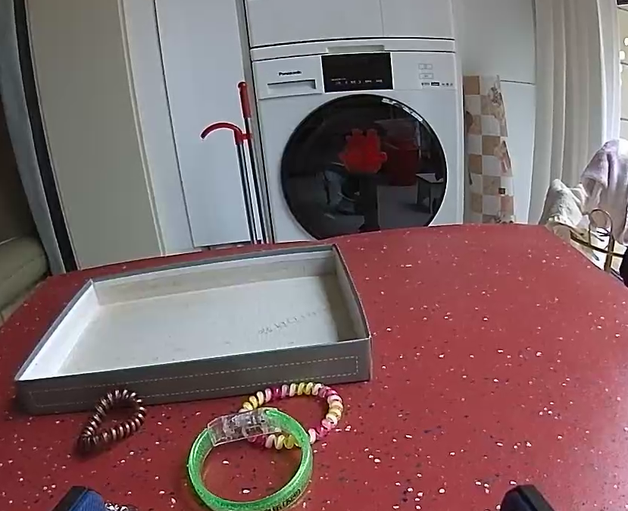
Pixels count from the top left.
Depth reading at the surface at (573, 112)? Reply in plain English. 109 centimeters, roughly.
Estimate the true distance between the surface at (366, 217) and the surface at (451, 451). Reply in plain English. They're about 121 centimeters apart.
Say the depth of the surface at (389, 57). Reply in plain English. 127 centimeters.
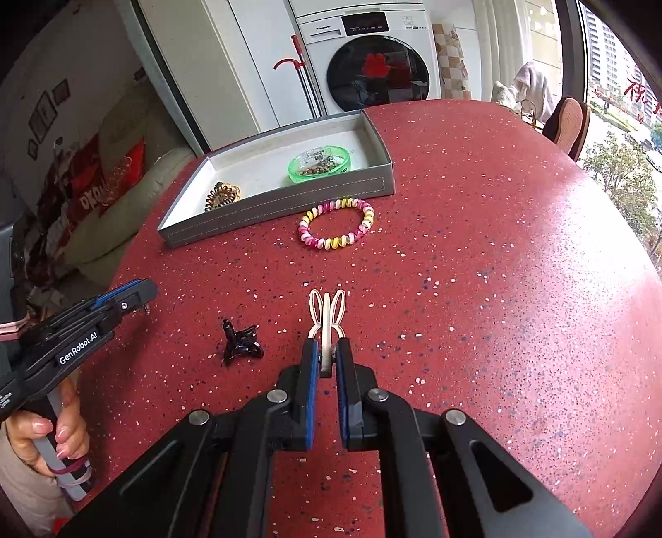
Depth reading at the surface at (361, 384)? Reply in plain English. 8 centimeters, roughly.
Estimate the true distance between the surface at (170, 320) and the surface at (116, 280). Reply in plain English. They're about 22 centimeters apart.
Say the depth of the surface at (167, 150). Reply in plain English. 109 centimeters.
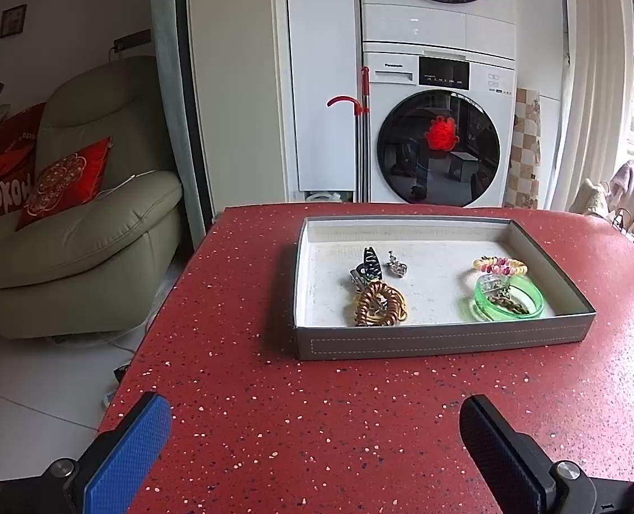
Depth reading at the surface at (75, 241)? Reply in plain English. 80 centimeters, roughly.
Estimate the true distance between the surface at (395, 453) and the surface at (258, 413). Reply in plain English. They're about 10 centimeters apart.
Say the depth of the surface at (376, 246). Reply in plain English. 44 centimeters.
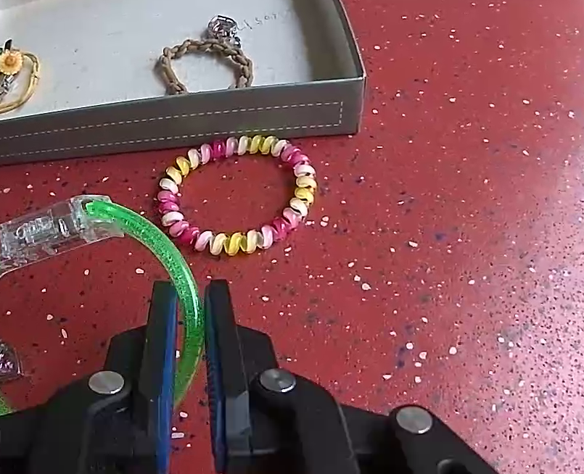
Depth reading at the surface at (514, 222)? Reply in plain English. 20 centimeters, roughly.
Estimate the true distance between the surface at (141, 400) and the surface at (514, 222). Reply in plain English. They're about 19 centimeters apart.
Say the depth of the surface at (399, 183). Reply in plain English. 21 centimeters.
